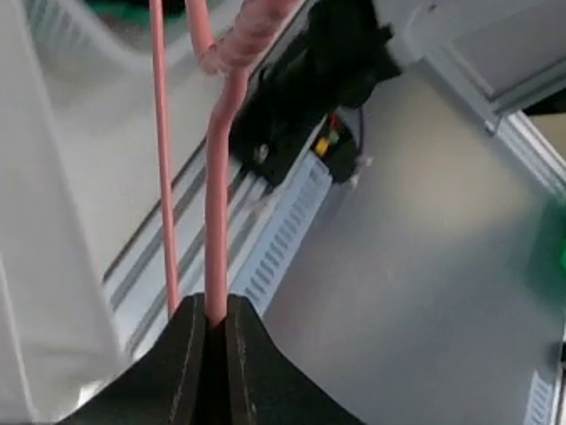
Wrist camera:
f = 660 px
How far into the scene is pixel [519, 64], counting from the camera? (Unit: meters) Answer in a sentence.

In this image, the depth of pixel [519, 64] is roughly 0.893 m.

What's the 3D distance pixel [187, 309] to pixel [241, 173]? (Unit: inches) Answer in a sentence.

The direct distance between pixel [187, 309] and pixel [241, 173] works out to 19.2 in.

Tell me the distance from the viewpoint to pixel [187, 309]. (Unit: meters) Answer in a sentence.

The distance from the camera to pixel [187, 309] is 0.128 m.

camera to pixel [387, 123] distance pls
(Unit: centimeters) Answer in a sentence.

Measured from the camera, pixel [387, 123] is 77.9 cm away.

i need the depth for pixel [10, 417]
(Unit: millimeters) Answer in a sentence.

In this image, the depth of pixel [10, 417] is roughly 413 mm.

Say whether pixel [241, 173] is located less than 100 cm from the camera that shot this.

yes

